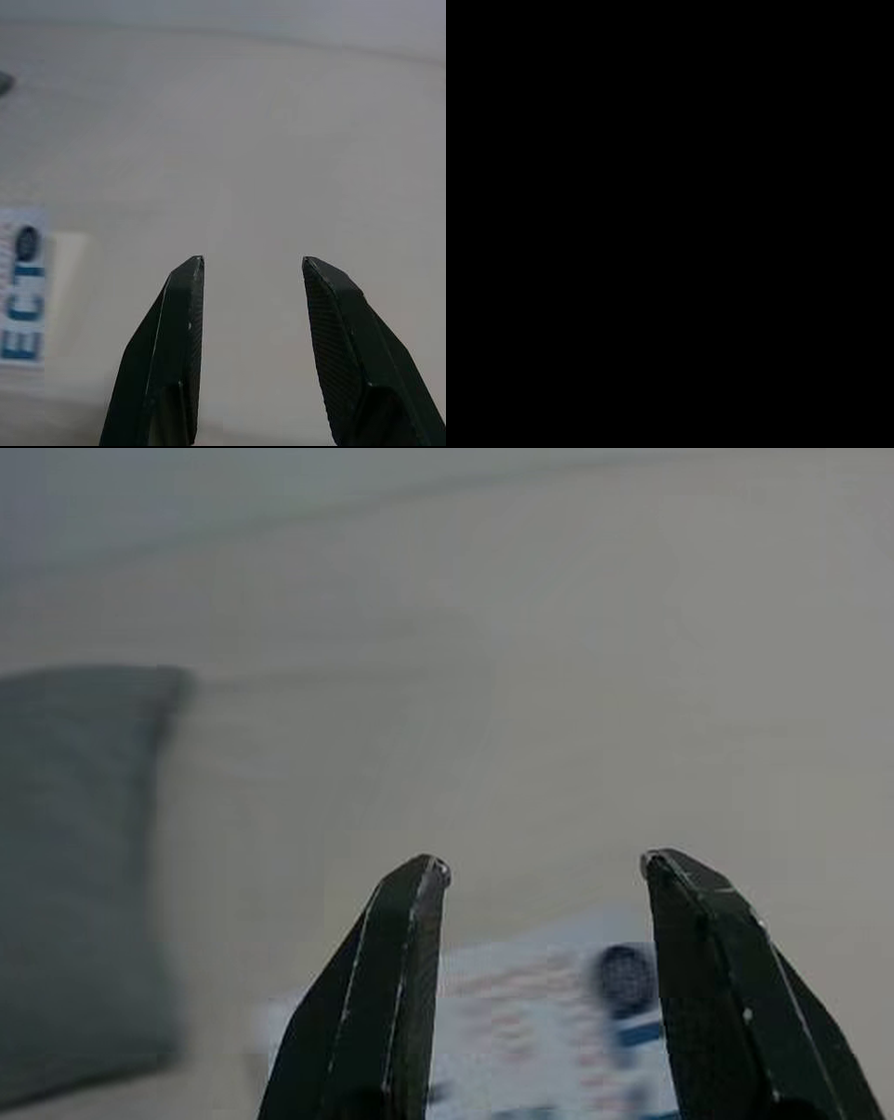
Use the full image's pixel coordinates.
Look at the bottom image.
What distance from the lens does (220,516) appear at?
0.896 m

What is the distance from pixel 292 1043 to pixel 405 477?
906 millimetres

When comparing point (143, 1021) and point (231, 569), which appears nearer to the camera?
point (143, 1021)

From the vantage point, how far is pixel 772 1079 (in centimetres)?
6.3

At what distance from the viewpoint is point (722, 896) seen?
3.33 inches

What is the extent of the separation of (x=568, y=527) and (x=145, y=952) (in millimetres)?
619

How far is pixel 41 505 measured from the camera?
2.858ft

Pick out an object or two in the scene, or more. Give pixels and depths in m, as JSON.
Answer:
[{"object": "booklet", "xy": [546, 1084], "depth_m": 0.366}]

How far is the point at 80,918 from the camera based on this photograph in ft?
1.346

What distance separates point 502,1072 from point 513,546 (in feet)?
1.907

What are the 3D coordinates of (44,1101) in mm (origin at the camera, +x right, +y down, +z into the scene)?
(-230, 182, 417)

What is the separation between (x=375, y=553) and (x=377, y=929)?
0.777 meters

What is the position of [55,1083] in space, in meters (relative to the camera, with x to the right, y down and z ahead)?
(-0.210, 0.160, 0.389)

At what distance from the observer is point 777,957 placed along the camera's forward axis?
0.244ft

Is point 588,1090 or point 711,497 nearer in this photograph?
point 588,1090

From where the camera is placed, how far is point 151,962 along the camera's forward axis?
15.98 inches

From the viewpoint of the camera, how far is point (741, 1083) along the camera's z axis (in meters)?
0.068

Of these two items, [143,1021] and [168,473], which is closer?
[143,1021]
